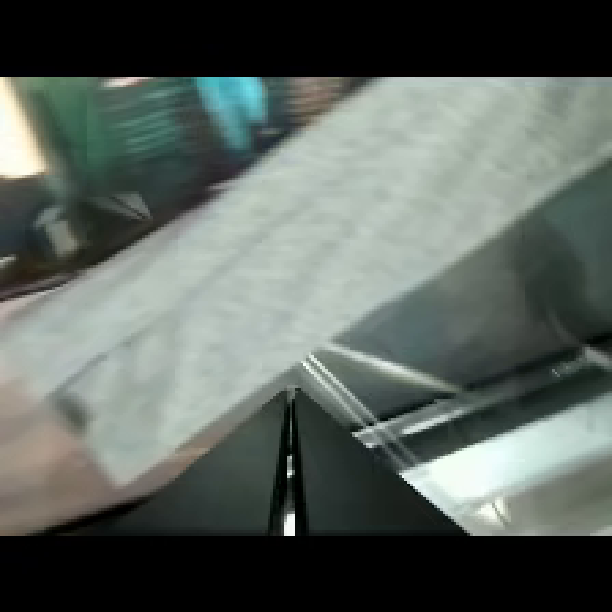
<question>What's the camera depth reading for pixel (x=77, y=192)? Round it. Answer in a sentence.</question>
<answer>The depth is 29 centimeters.</answer>
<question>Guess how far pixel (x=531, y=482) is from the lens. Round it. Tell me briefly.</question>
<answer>Looks like 41 centimeters.</answer>
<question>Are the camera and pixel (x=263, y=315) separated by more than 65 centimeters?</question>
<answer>No</answer>
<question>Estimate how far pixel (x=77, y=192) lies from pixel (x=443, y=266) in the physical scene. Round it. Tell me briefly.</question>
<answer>approx 19 centimeters</answer>
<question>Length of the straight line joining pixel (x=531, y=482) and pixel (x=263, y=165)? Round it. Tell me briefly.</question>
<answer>About 26 centimeters.</answer>
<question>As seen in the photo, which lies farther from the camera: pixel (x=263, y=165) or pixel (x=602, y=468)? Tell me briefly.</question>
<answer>Pixel (x=602, y=468), I'd say.</answer>
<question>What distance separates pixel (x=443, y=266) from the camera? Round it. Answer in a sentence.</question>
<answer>I'd estimate 36 centimeters.</answer>
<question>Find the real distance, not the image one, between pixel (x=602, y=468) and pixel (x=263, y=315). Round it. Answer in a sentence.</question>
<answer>It comes to 25 centimeters.</answer>
